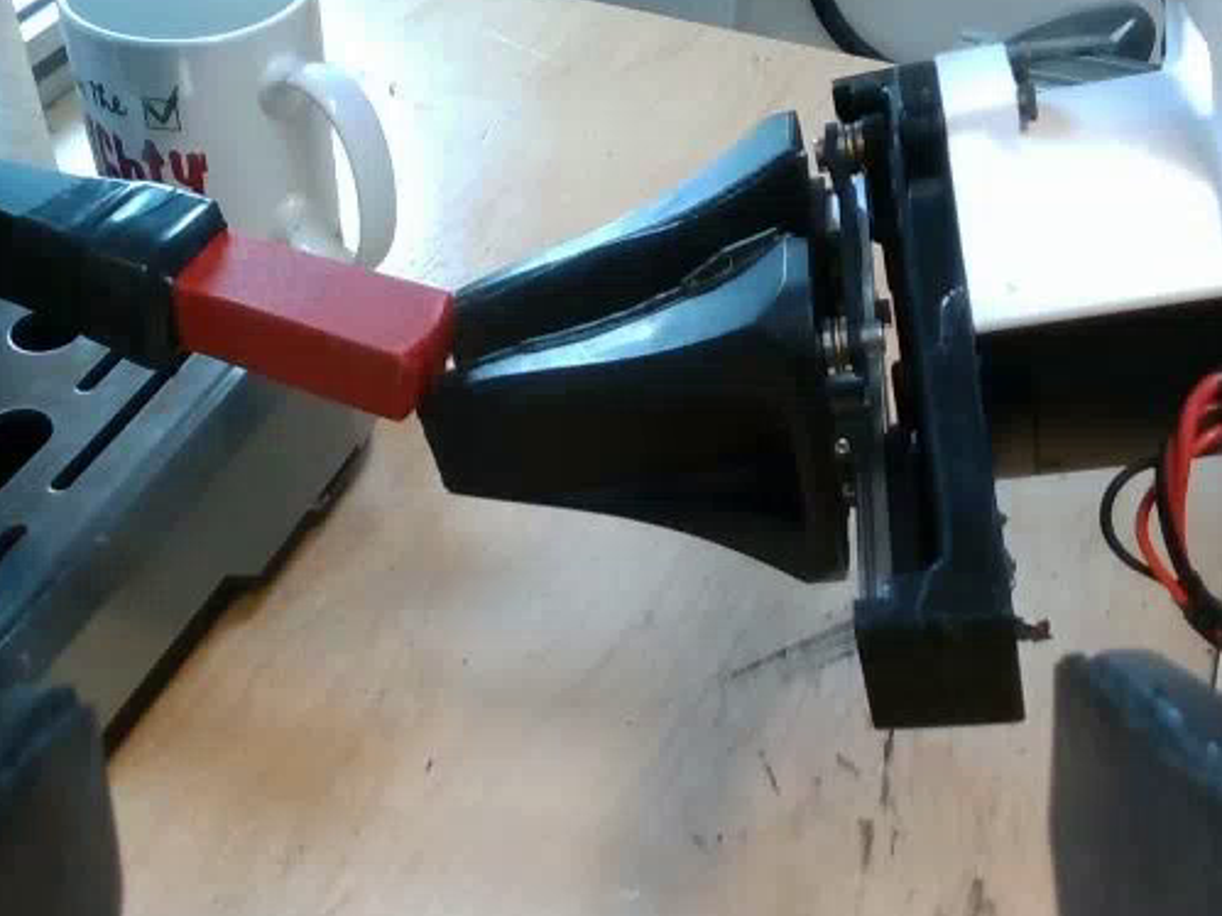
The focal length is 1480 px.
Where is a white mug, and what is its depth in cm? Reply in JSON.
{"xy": [204, 72], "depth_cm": 45.2}
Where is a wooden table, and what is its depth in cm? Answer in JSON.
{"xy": [547, 684], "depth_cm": 39.0}
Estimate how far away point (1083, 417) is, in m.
0.224
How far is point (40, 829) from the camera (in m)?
0.105
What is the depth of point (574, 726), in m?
0.380
